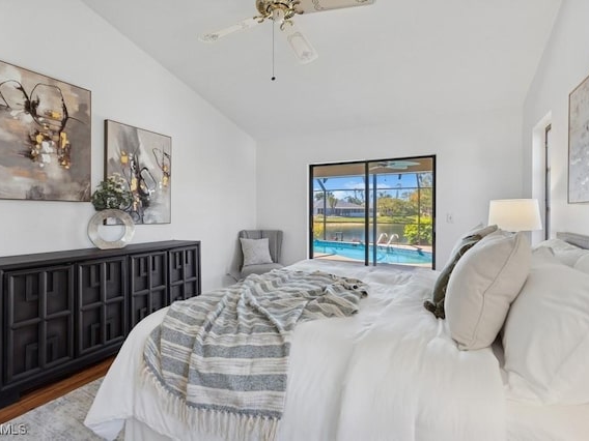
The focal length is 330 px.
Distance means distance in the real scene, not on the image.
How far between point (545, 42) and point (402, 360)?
3.17m

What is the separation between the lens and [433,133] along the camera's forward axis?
4.21 metres

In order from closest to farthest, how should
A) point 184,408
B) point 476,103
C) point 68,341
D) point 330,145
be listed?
point 184,408 < point 68,341 < point 476,103 < point 330,145

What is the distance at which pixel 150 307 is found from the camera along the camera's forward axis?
302 centimetres

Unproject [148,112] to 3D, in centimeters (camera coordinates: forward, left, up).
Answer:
(351, 155, 115)

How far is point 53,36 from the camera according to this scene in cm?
264

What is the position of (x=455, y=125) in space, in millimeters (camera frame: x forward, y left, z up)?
(4098, -1944, 1147)

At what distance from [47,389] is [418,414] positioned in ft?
8.06

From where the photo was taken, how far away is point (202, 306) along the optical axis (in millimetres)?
1689

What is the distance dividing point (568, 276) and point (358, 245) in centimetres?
376

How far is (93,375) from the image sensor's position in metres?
2.47

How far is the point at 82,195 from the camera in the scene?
286cm

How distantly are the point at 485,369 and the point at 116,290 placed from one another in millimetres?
2652

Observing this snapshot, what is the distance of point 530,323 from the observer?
3.57 feet

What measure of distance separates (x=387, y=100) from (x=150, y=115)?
266cm

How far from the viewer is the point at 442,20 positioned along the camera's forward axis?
277 centimetres

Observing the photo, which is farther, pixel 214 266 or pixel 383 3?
pixel 214 266

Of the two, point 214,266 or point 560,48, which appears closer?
point 560,48

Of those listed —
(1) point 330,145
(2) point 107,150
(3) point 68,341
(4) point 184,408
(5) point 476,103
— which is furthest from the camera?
(1) point 330,145

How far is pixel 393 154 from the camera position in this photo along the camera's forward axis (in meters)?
4.45

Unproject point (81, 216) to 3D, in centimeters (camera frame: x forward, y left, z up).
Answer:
(289, 187, 3)

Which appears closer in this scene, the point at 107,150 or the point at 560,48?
the point at 560,48

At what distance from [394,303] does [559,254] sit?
86 cm
